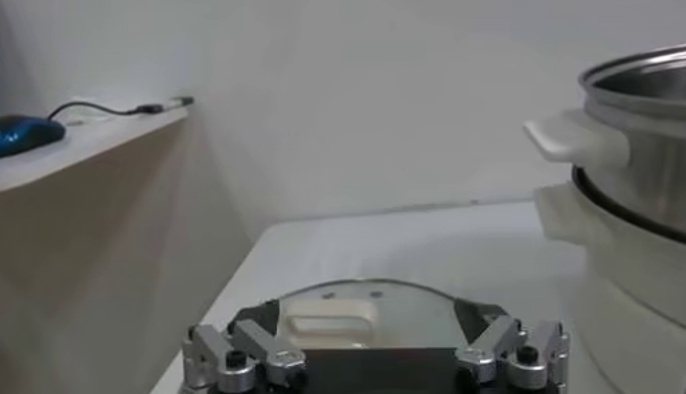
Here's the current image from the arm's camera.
What's the difference between how far point 112,389 is and how far point 387,234 is from the camera? Use millimeters. 347
Is it point 99,258 or point 542,250 that's farther from the camera? point 99,258
How far into the scene is point 146,347, counting from the camera? Use millimeters. 906
